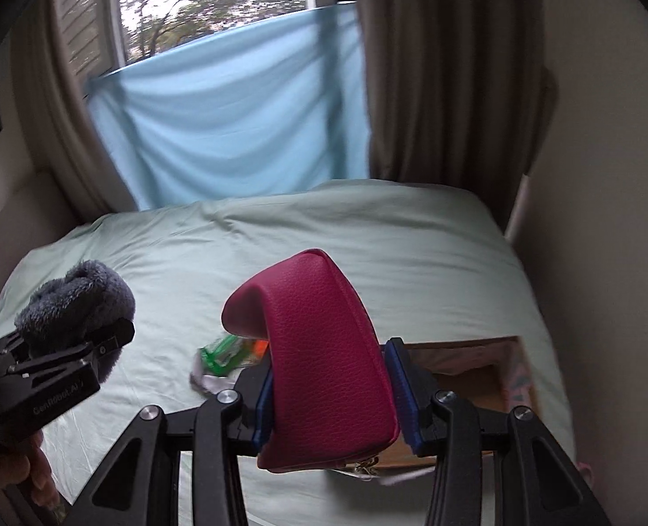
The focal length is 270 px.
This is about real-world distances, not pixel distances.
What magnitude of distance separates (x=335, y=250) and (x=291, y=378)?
0.56 m

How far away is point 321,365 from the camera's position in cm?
9.1

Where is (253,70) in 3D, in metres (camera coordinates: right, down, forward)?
(-0.252, -0.680, 0.756)

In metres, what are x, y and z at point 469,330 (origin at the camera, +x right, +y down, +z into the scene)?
(0.275, 0.125, 0.450)

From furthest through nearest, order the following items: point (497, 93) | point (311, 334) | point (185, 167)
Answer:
point (185, 167) > point (497, 93) > point (311, 334)

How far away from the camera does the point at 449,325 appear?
1.526 feet

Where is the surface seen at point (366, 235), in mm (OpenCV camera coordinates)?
(104, -68, 664)

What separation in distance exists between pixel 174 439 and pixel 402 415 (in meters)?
0.07

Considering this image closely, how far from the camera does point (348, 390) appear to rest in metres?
0.09

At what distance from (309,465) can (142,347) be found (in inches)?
24.16

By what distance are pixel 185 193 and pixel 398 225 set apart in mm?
983

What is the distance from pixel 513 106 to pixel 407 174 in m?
0.43

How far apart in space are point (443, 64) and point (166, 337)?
3.278 ft

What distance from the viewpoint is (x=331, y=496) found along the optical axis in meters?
0.29

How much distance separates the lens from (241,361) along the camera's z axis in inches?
18.67

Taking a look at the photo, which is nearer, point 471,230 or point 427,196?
point 471,230

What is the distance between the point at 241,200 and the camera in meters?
0.79

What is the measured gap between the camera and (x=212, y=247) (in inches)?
28.18

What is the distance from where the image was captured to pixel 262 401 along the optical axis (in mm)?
76

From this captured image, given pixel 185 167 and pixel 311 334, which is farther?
pixel 185 167

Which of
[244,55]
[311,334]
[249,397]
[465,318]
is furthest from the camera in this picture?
[244,55]

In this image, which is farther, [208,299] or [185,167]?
[185,167]

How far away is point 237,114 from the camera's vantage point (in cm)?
87.7
